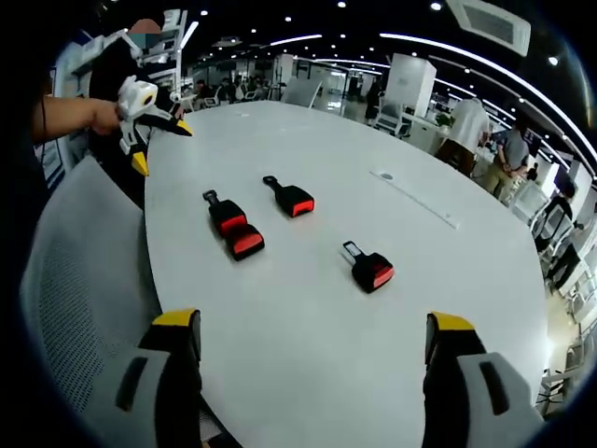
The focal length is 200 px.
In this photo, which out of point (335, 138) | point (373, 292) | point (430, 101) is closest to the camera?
point (373, 292)

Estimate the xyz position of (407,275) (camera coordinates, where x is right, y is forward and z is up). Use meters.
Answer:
(0.161, 0.278, -0.075)

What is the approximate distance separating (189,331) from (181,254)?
23.4cm

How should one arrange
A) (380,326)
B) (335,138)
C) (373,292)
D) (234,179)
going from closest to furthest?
1. (380,326)
2. (373,292)
3. (234,179)
4. (335,138)

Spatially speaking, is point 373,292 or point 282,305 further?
point 373,292

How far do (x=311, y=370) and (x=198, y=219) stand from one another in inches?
12.00

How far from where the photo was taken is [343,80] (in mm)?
4364

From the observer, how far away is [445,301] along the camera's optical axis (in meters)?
0.242

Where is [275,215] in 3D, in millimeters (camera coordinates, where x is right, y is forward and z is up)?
(-54, 353, 24)

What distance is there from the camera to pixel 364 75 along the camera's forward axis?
4.041 m

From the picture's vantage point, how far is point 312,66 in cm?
436.7

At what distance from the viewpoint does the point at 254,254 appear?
284 mm

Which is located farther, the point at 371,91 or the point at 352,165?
the point at 371,91

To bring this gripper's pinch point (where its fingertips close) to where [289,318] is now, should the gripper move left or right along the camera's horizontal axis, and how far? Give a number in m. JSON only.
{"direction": "left", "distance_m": 0.023}

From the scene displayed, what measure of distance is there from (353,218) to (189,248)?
0.963 feet

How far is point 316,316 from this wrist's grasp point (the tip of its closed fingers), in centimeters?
10.8

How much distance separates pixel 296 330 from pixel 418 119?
10.692 feet

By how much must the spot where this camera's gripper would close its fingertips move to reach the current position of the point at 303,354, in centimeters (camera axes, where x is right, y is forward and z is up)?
(-0.6, 6.1, -7.7)

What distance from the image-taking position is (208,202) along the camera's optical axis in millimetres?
364

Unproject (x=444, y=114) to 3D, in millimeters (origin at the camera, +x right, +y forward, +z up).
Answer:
(2176, 2136, 1785)

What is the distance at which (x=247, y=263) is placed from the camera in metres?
0.271

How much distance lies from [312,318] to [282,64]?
629.0 centimetres

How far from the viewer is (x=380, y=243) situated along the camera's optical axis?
32.6 cm

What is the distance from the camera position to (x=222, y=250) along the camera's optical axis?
11.10 inches

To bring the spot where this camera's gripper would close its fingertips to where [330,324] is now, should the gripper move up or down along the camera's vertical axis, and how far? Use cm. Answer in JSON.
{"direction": "down", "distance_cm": 5.4}

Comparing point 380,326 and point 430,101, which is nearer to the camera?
point 380,326

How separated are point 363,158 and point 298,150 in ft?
0.714
